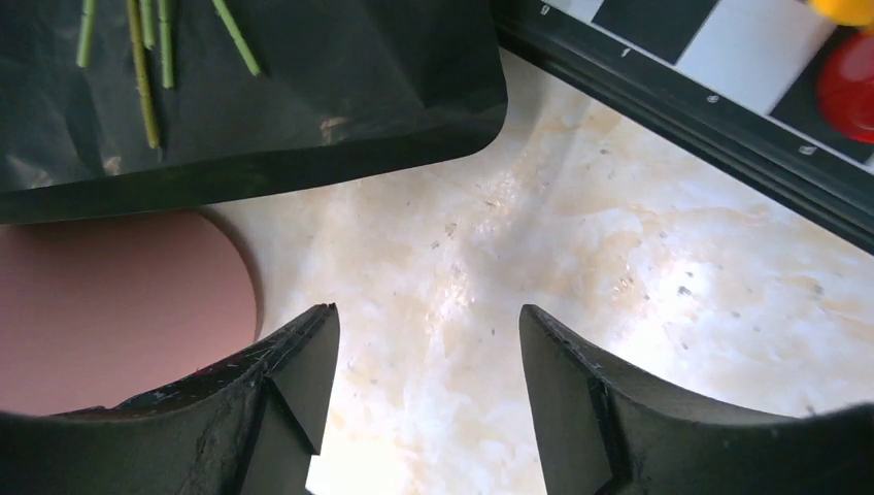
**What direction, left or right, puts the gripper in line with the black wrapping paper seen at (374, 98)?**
Left.

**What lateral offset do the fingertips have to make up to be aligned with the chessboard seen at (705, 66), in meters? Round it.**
0.10 m to the right.

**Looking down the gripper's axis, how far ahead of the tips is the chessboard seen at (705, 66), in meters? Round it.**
0.07 m.

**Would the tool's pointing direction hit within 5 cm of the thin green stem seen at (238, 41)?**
Nope.

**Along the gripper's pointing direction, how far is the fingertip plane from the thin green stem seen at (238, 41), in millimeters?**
171 mm.

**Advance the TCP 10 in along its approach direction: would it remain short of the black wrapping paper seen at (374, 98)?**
Nope.

